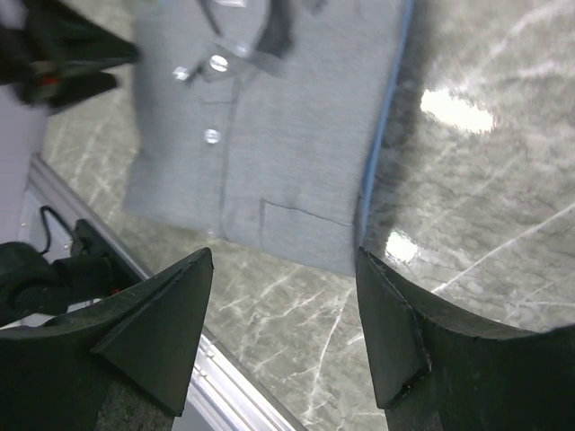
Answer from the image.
Which side should the gripper move toward to decrease its distance from the white button at x=212, y=136?
Answer:
left
Is the tool center point of the end effector to the left of the grey shirt at x=260, y=93?
Answer:
No.
